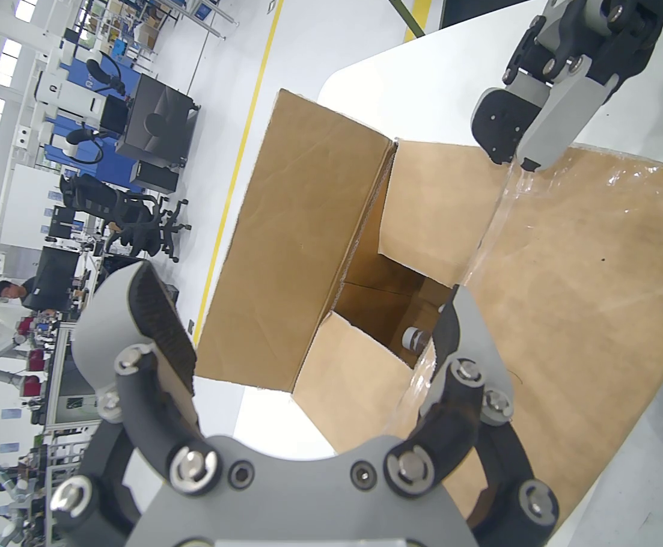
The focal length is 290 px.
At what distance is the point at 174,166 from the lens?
3.32 meters

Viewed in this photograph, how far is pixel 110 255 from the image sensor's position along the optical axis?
3.37m

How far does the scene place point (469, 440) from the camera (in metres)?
0.07

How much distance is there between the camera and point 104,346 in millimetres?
77

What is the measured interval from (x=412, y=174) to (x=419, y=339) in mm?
209

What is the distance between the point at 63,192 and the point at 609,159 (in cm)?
355.9

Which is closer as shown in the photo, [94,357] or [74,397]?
[94,357]

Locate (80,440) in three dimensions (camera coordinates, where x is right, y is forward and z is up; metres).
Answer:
(-4.037, 4.051, -2.703)

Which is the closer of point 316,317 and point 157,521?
point 157,521

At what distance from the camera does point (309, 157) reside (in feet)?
0.94

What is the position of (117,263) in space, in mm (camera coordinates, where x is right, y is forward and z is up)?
(-2802, 3465, 130)

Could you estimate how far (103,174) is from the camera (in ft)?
11.02

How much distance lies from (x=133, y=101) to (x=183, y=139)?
61.3cm

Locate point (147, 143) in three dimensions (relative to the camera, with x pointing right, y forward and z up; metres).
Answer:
(-2.043, 2.958, 1.447)

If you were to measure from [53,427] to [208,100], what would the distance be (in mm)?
3812

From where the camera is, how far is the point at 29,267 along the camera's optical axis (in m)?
4.16

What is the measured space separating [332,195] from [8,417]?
699.4cm

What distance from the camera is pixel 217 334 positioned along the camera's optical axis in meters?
0.32

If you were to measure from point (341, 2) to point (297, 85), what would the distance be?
1.794ft

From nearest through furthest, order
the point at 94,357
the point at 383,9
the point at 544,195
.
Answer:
the point at 94,357
the point at 544,195
the point at 383,9

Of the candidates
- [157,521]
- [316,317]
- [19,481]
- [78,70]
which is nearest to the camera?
[157,521]

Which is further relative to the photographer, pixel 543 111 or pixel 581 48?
pixel 543 111

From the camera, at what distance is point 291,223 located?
0.30 meters
